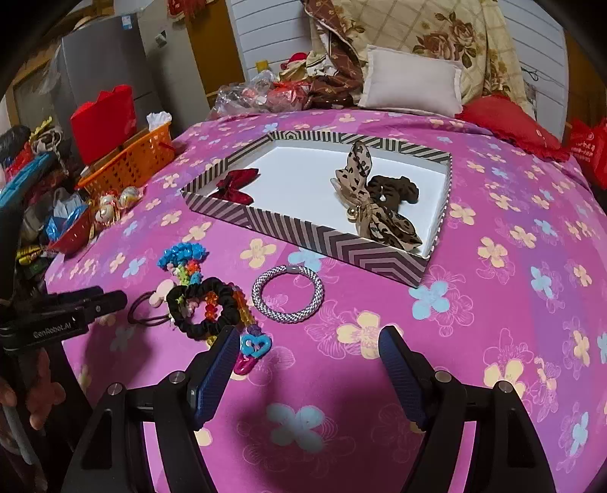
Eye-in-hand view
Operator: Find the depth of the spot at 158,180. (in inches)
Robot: 18.1 inches or so.
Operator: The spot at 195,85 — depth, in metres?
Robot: 1.059 metres or so.
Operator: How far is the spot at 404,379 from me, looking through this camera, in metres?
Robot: Roughly 0.075 metres.
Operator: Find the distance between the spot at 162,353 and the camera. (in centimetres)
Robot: Close to 17.2 centimetres.
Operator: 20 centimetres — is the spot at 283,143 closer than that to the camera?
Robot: nope
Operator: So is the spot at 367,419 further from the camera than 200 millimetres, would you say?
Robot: nope
